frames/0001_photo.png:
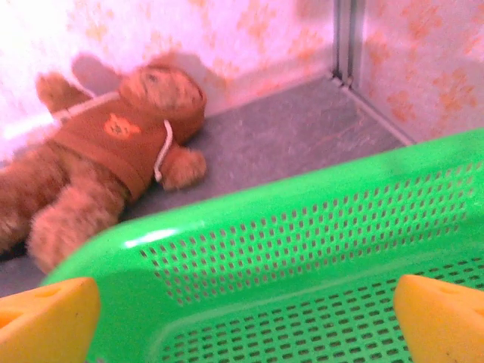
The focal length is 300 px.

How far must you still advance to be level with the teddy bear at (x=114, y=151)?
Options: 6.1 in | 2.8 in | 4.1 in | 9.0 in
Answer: 9.0 in
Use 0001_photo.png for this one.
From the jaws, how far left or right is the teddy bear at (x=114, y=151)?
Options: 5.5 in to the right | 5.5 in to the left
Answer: 5.5 in to the left
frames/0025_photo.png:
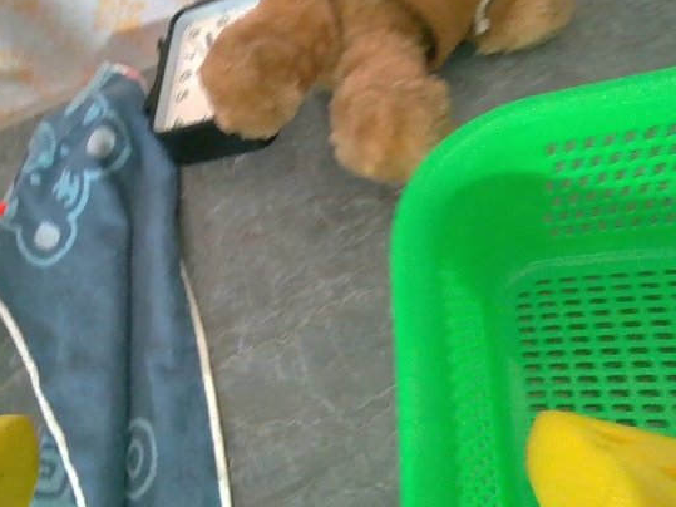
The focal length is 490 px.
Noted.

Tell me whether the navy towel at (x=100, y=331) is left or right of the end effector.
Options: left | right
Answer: left
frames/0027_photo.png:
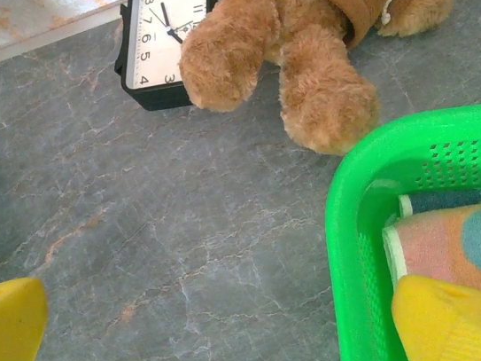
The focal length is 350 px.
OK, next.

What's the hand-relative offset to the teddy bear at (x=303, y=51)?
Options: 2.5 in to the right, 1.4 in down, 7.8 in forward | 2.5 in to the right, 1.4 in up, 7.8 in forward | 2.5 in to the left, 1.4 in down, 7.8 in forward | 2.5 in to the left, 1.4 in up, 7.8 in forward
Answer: 2.5 in to the right, 1.4 in up, 7.8 in forward
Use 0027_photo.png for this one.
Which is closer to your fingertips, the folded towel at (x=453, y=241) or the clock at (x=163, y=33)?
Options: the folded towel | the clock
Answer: the folded towel
